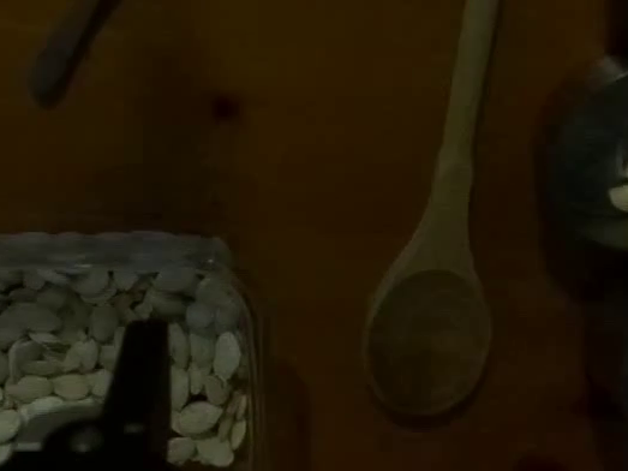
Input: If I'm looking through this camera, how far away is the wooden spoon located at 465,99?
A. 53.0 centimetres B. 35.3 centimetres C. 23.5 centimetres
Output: B
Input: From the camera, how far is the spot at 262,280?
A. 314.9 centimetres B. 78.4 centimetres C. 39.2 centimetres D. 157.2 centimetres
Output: C
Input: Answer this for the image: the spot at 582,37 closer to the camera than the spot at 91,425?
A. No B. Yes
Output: A
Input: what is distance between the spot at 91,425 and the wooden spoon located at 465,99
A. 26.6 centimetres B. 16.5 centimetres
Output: A
